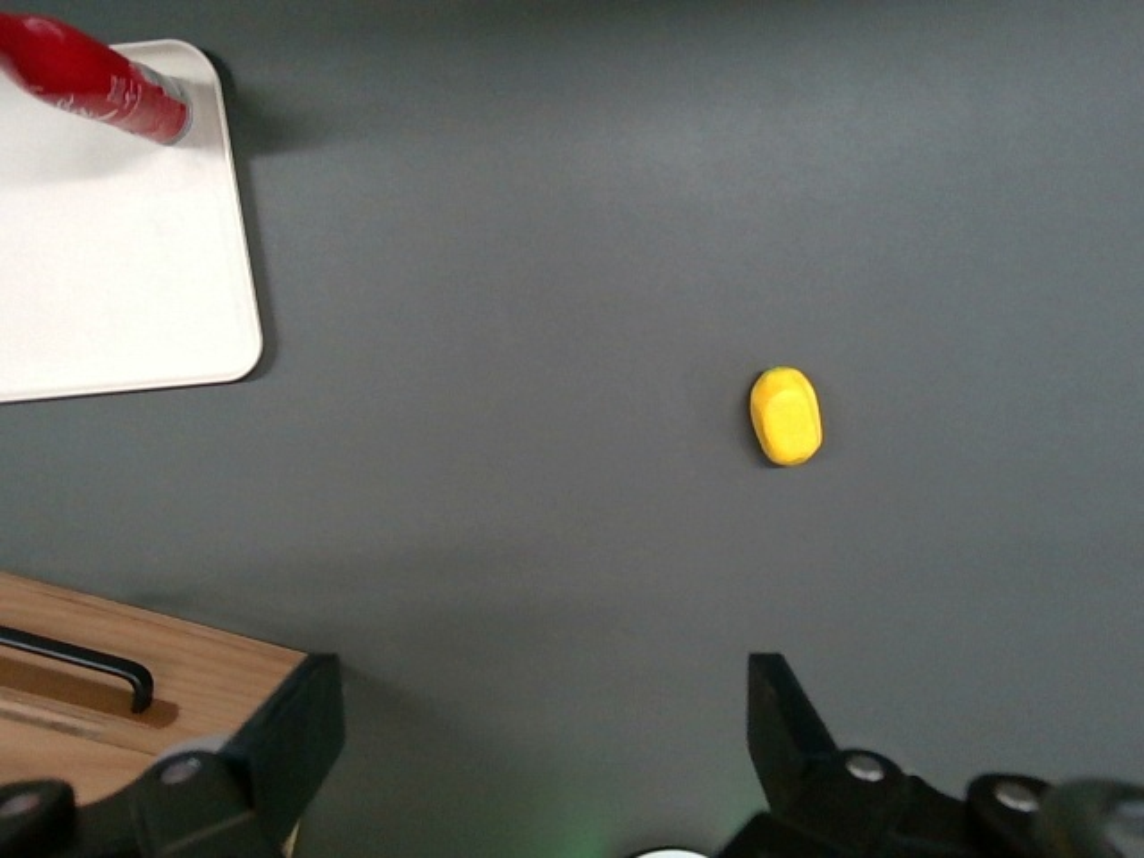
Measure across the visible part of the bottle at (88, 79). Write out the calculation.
Real size ~ 4.6 cm
Opposite edges: (73, 111), (106, 46)
Size in the image = sqrt((106 - 73)**2 + (111 - 46)**2) = 73 px
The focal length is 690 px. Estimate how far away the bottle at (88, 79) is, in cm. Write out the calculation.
Distance = focal length * real size / size in the image = 690 * 4.6 / 73 = 43.5 cm
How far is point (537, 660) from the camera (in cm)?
62.6
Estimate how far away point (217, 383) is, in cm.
58.6
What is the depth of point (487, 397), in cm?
58.5
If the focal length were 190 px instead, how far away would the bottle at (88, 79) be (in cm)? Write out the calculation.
Distance = focal length * real size / size in the image = 190 * 4.6 / 73 = 12.0 cm
